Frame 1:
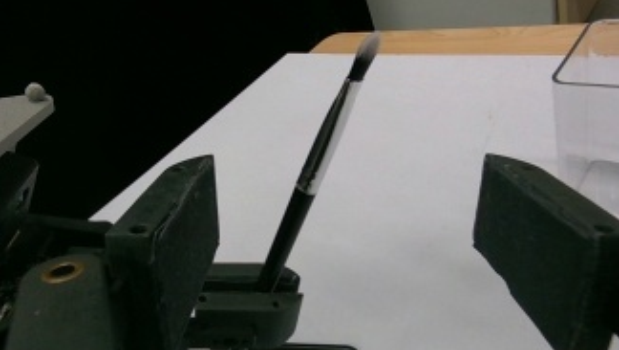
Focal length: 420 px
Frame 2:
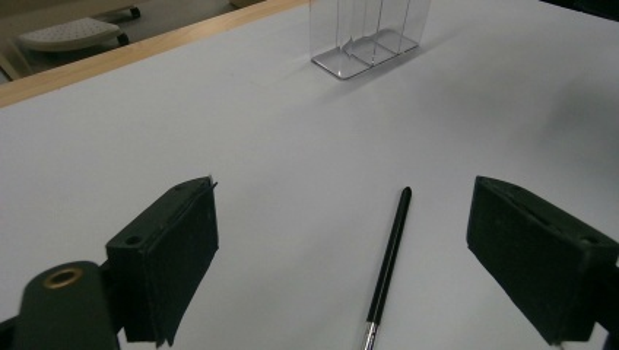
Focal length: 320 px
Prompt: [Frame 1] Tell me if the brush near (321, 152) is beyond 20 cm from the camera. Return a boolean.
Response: false

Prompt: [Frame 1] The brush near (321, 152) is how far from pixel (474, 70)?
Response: 33.8 cm

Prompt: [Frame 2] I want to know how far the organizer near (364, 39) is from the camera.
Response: 31.2 cm

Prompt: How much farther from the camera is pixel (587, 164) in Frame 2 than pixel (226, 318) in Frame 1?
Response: 9.8 cm

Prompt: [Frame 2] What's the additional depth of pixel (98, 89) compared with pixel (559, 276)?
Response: 26.3 cm

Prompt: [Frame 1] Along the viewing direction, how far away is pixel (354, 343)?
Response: 24.9 cm

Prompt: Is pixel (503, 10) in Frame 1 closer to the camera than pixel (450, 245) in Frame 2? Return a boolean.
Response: false

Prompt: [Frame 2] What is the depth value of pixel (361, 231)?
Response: 21.4 cm

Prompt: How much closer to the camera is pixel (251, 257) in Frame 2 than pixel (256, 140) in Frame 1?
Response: 27.0 cm

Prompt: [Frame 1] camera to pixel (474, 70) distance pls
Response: 40.9 cm

